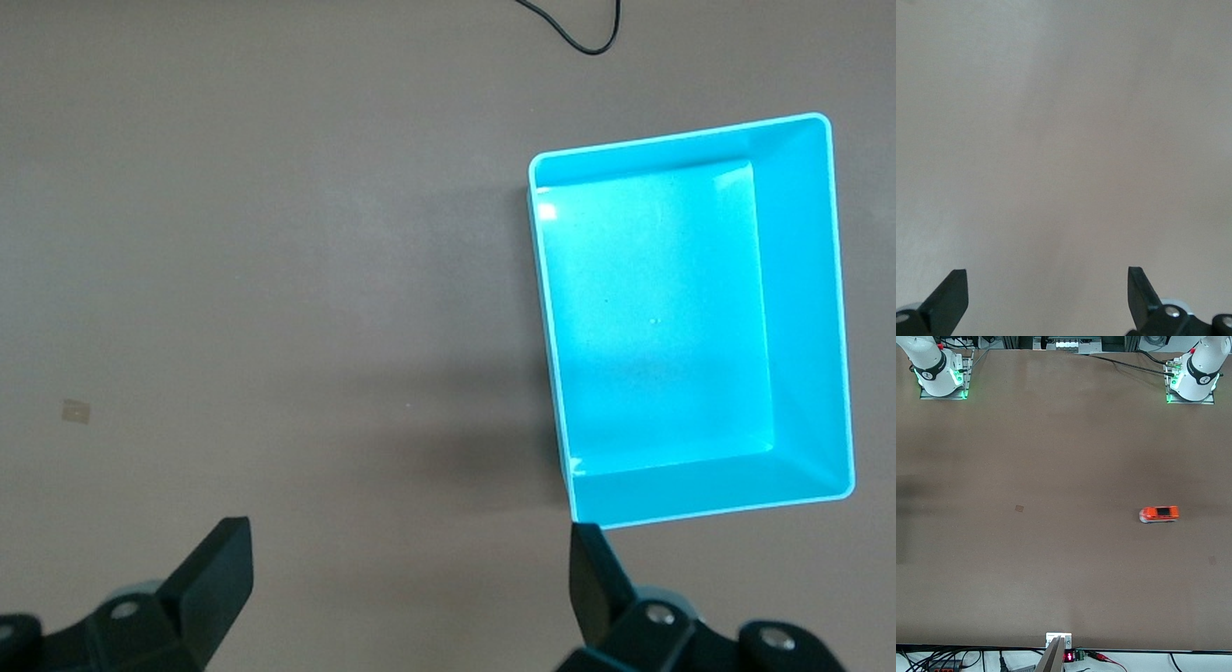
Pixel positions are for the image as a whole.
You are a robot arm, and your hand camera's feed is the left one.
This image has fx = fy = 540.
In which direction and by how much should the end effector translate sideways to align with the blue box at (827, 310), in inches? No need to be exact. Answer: right by 13 in
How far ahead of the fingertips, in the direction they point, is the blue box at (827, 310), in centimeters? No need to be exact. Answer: around 30 cm
